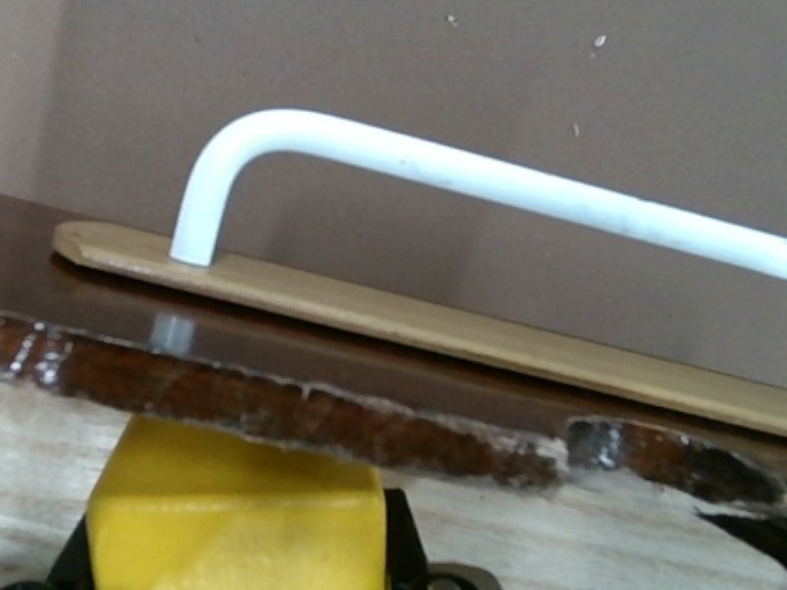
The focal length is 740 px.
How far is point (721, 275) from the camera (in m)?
0.284
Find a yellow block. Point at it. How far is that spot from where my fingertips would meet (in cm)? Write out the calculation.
Where the fingertips would meet: pixel (249, 524), depth ≈ 16.4 cm
Yellow block: pixel (235, 549), depth ≈ 12.8 cm
Forward = object depth − fingertip depth = 12.8 − 16.4 = -3.6 cm
Right of the fingertips ≈ 0.0 cm
Down from the fingertips ≈ -0.9 cm
Total distance = √(forward² + right² + down²) = √((-3.6)² + 0.0² + (-0.9)²) = 3.7 cm
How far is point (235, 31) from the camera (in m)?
0.260
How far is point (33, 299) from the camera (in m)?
0.101
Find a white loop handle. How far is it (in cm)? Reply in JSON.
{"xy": [483, 173], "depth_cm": 12.6}
